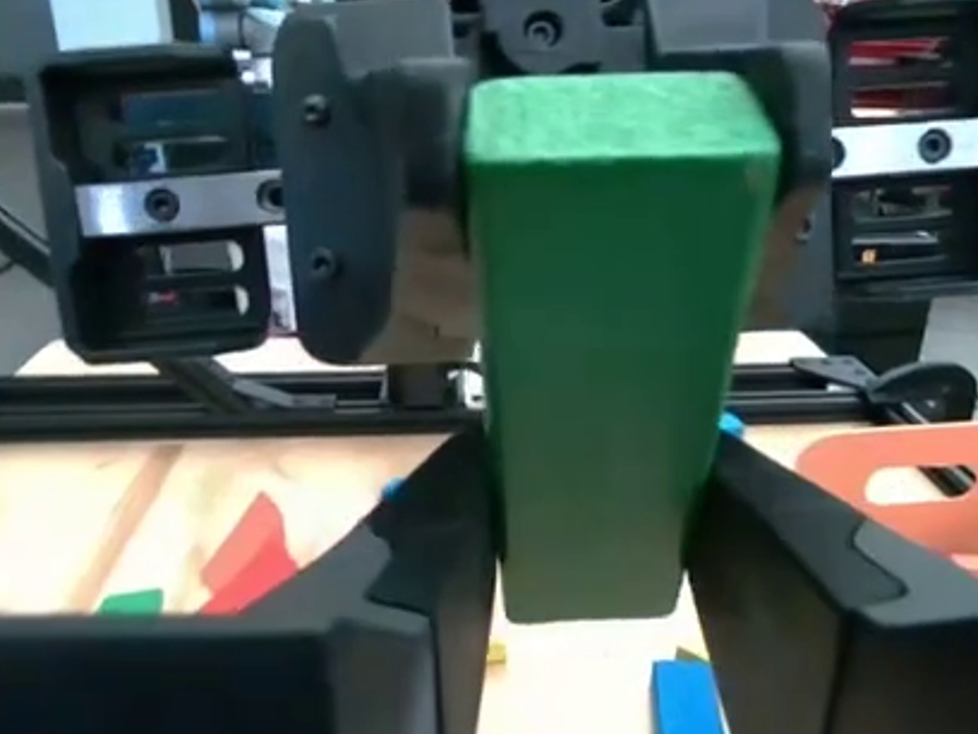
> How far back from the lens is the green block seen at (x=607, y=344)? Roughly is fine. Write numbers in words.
seventy-five millimetres
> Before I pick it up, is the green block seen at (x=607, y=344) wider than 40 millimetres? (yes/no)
no
